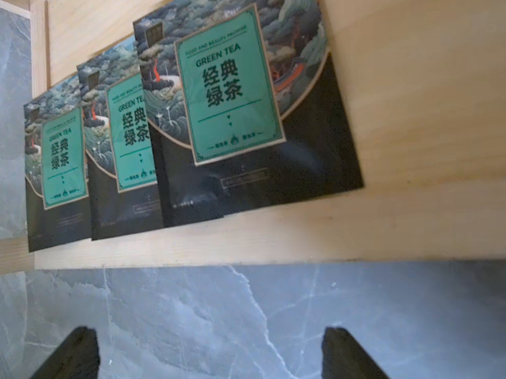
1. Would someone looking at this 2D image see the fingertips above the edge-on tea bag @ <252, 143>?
no
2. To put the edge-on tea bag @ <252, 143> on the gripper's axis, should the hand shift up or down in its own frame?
up
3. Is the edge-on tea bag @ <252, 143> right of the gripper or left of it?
right
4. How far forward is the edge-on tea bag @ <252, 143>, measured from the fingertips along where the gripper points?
2.2 inches
